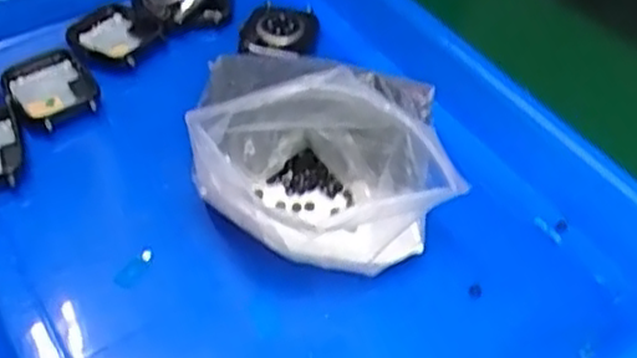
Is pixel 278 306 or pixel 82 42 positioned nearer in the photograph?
pixel 278 306

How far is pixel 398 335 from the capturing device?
28.3 cm

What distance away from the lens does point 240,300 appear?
0.978ft

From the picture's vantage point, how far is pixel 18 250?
12.68 inches

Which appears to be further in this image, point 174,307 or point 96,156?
point 96,156

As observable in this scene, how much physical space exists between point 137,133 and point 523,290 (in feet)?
0.609

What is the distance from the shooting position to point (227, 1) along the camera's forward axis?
405mm

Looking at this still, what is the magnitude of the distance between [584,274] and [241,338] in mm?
136

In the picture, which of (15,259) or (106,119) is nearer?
(15,259)

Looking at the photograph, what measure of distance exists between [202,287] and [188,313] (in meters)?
0.011

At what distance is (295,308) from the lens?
29.3 centimetres

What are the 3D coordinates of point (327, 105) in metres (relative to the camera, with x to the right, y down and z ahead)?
(0.004, -0.030, 0.309)

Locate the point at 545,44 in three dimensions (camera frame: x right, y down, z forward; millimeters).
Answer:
(593, -352, 2007)

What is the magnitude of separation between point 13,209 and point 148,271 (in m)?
0.072

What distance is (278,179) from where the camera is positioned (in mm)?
334

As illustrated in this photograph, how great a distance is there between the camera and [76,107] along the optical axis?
0.363 meters

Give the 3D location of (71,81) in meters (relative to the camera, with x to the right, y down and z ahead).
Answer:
(-0.119, -0.047, 0.374)

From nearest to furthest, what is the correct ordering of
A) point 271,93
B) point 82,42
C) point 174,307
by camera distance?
point 271,93, point 174,307, point 82,42

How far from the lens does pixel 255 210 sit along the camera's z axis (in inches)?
10.89

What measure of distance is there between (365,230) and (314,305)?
0.034 meters

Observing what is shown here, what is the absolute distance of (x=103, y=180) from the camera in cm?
34.7

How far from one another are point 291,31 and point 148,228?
0.419ft

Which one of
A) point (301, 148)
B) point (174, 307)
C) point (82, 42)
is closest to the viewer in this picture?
point (174, 307)
